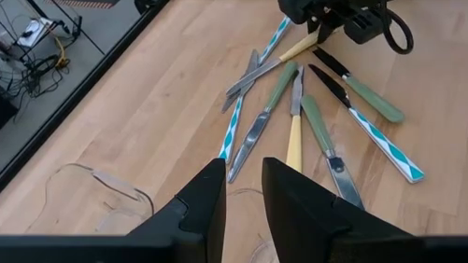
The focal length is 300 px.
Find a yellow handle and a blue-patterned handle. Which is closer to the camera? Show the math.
Yellow handle: at (295, 146), depth ≈ 38.9 cm
Blue-patterned handle: at (407, 167), depth ≈ 32.3 cm
Depths: 32.3 < 38.9
Closer: blue-patterned handle
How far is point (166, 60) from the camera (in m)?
0.622
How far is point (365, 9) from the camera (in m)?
0.391
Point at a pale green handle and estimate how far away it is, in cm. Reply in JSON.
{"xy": [307, 103], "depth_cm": 42.4}
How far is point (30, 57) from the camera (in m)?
3.018
